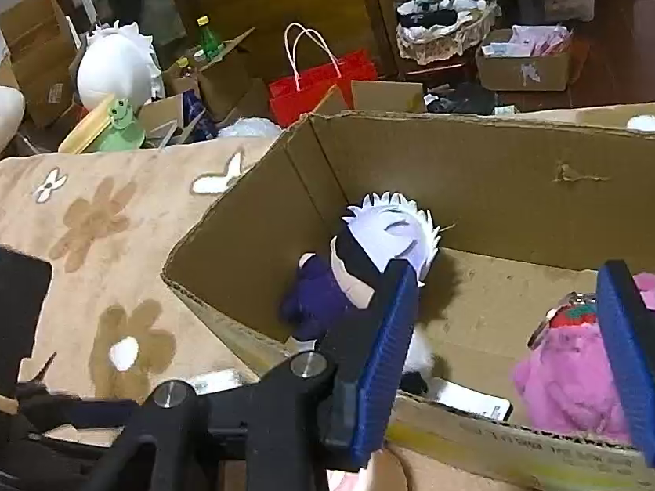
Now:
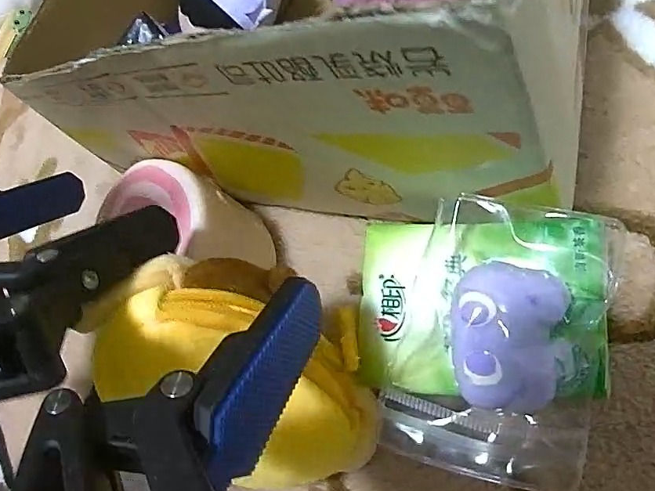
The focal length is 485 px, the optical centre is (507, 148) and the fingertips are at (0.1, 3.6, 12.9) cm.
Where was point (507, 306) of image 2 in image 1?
out of view
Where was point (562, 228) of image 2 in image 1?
out of view
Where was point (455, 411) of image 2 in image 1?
out of view
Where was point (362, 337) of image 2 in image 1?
out of view
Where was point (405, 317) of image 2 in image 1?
out of view
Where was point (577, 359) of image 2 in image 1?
out of view
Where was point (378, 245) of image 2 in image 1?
out of view
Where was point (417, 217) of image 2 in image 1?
[539, 489]
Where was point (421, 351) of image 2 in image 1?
out of view
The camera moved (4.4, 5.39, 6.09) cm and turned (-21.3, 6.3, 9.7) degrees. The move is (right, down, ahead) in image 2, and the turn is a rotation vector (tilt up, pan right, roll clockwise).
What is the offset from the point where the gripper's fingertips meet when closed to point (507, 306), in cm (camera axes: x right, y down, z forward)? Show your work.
Match in image 1: out of view, so can't triangulate
Estimated depth: about 11.4 cm
Right of the camera: about 0.0 cm
Down from the camera: about 3.9 cm
From the fingertips = (right, down, depth) - fingertips = (0.0, 3.9, 11.4) - (0.1, 3.6, 12.9) = (-0.1, 0.3, -1.5) cm
Between the fingers? yes
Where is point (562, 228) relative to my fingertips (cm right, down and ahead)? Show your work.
Match in image 1: out of view, so can't triangulate
Estimated depth: about 13.3 cm
Right of the camera = (x - centre x) * depth / focal length = (562 - 507) * 13.3 / 485 = 1.5 cm
Down from the camera = (y - centre y) * depth / focal length = (228 - 148) * 13.3 / 485 = 2.2 cm
From the fingertips = (right, down, depth) - fingertips = (1.5, 2.2, 13.3) - (0.1, 3.6, 12.9) = (1.4, -1.4, 0.4) cm
Between the fingers? maybe
